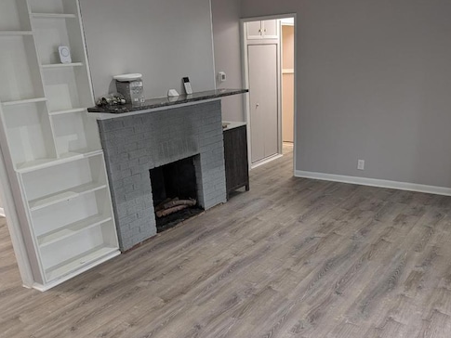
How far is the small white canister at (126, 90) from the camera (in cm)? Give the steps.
Endpoints: (128, 73), (128, 104)
Real span ≈ 25.9 cm
Span in pixels = 104 − 73 = 31 px
Focal length ≈ 430 px
Depth = focal length × real span / span in pixels = 430 × 25.9 / 31 = 359.3 cm
